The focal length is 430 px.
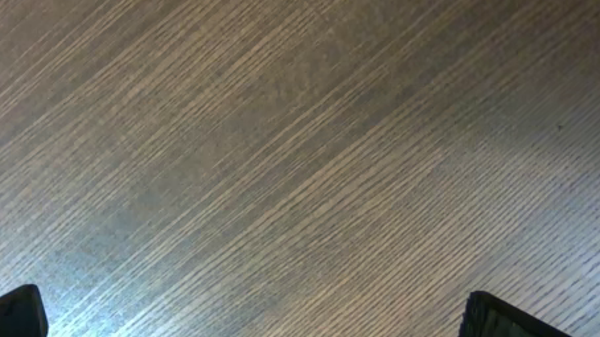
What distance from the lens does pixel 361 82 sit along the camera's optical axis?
9.02 inches

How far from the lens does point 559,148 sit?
0.738 feet

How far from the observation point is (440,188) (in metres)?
0.23

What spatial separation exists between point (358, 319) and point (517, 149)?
0.386ft

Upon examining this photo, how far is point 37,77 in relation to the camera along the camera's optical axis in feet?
0.77

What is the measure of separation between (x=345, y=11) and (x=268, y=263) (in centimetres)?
14.1

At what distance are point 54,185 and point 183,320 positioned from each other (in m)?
0.11

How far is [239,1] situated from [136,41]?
0.06 m

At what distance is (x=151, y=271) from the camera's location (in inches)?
9.12

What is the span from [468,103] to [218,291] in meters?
0.16

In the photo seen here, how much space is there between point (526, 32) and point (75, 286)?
27.7cm

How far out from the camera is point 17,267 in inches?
9.24

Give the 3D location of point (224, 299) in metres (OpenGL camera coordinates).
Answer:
(-0.041, -0.070, -0.230)

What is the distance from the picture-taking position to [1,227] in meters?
0.23

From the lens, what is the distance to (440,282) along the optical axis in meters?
0.23

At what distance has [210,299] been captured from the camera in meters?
0.23

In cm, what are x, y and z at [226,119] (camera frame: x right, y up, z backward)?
(-4.0, 2.7, -23.1)

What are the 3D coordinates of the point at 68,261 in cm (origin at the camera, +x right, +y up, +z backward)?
(-13.1, -5.3, -23.3)
